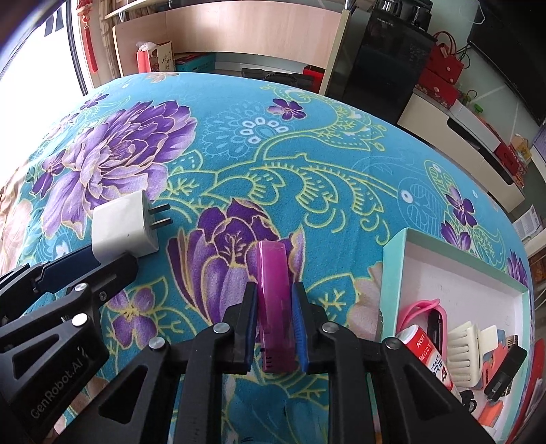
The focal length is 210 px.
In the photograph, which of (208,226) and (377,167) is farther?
(377,167)

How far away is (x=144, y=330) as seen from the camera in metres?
0.10

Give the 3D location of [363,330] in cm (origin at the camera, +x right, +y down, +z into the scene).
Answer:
(5.9, 6.2, 11.6)

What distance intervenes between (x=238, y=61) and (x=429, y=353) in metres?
1.75

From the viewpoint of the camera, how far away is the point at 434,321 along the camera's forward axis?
0.11 meters

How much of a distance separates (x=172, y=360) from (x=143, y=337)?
5.8 centimetres

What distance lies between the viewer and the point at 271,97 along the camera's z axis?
21.7 cm

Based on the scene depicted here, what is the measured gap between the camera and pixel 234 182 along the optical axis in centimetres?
15.7

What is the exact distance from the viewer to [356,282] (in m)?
0.13

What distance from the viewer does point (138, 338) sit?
9.7 centimetres

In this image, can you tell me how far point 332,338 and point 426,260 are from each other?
0.13m

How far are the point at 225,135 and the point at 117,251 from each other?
0.458ft

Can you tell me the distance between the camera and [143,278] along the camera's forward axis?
0.380 ft

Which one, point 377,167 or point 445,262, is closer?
point 445,262

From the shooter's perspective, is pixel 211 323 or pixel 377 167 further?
pixel 377 167

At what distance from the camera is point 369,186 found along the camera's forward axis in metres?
0.17

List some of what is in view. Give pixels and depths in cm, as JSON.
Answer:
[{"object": "magenta lighter", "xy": [275, 301], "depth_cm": 11.2}, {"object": "mint-rimmed box", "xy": [392, 273], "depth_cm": 11.5}, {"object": "flowered blue cloth", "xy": [280, 171], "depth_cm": 16.6}]

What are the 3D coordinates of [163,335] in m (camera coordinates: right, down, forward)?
(-0.064, 0.060, 0.102)
